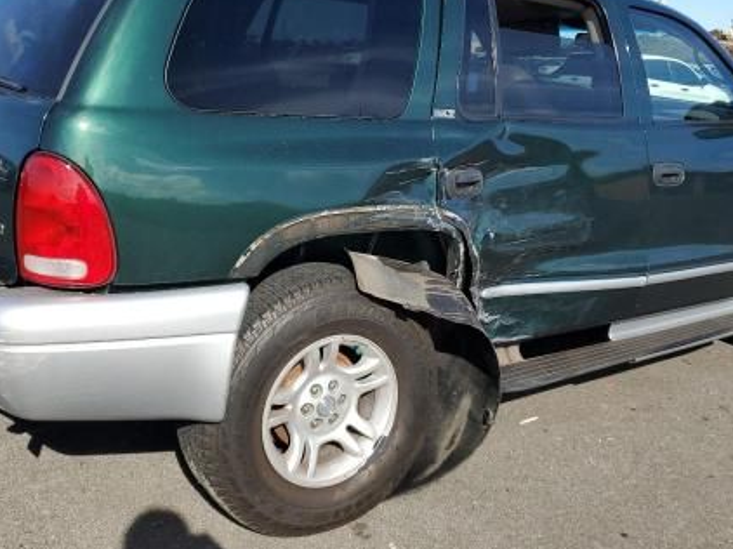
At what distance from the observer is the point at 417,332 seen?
2.94 metres

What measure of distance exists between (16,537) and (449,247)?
66.2 inches

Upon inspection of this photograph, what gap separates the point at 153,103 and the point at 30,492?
58.8 inches

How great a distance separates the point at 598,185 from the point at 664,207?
0.46m

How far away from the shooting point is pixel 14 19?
2848 mm

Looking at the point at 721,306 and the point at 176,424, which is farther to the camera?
the point at 721,306

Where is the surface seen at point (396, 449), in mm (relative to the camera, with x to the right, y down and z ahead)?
(103, 586, 2957)

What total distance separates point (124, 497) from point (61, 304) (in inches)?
38.2

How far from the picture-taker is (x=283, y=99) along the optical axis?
266 cm

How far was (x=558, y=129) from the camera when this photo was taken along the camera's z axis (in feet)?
10.7

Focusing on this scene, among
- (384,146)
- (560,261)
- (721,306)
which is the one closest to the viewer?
(384,146)

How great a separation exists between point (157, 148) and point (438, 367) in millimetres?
1290

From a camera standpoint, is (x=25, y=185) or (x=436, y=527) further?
(x=436, y=527)

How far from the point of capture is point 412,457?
302 centimetres

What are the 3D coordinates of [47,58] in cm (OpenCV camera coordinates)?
(-95, -64, 256)

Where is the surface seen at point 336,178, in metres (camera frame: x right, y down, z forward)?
(-0.09, -0.30, 2.68)

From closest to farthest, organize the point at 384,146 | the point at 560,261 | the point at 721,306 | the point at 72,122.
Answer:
the point at 72,122 < the point at 384,146 < the point at 560,261 < the point at 721,306

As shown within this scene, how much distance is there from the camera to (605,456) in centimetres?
350

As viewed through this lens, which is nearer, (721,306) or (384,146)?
(384,146)

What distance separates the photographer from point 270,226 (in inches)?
101

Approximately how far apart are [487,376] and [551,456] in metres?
0.62

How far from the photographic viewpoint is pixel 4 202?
8.03 feet

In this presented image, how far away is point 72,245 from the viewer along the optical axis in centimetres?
237
